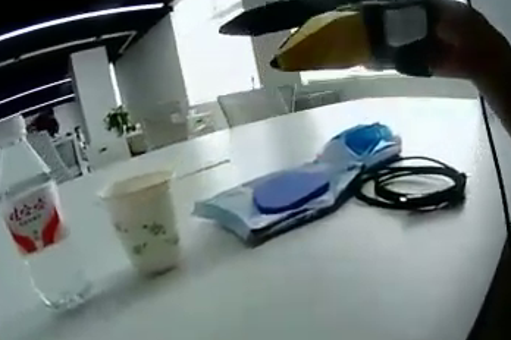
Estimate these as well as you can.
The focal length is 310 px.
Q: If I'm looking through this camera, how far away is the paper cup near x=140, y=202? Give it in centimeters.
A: 25.0
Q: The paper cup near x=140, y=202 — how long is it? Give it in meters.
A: 0.094
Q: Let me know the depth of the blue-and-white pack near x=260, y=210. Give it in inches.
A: 13.6
